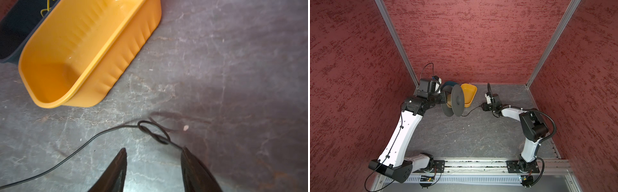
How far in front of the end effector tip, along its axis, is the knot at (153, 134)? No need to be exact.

Only counting the approach direction, the knot at (153, 134) is forward of the fingertip plane by 5 centimetres.

